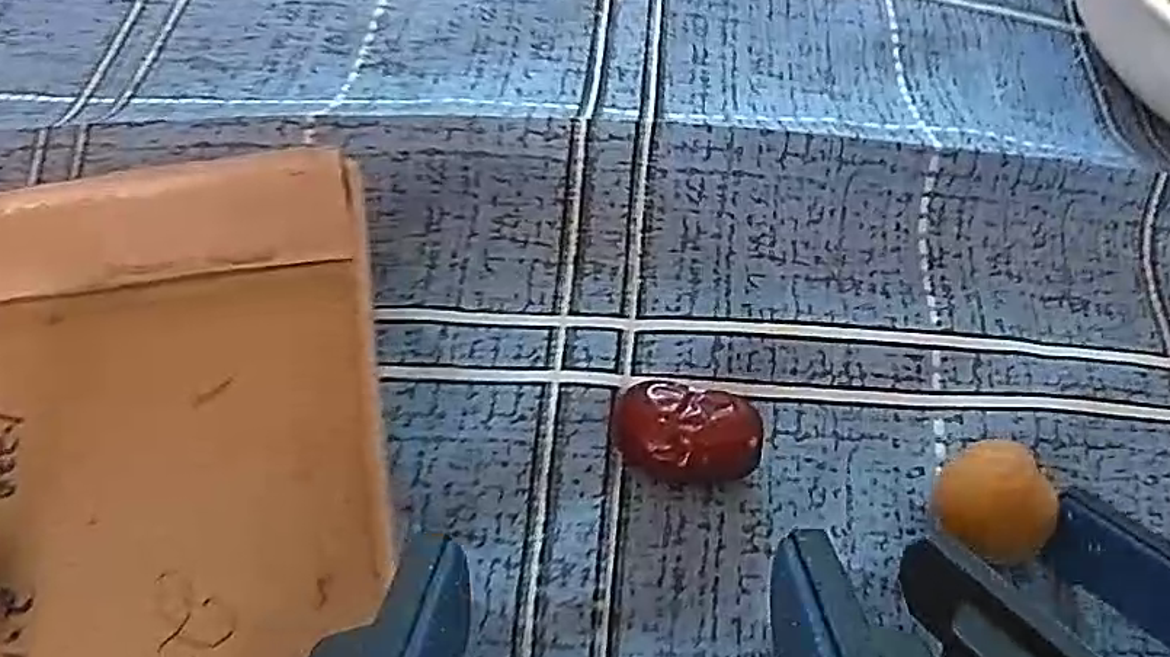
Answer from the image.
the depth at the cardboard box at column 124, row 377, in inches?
7.4 in.

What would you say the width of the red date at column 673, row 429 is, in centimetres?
2.0 cm.

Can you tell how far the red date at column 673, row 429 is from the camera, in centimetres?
17.6 cm.

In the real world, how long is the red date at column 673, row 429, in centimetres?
3.1 cm.

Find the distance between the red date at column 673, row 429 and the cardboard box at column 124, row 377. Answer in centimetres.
12.8 cm.

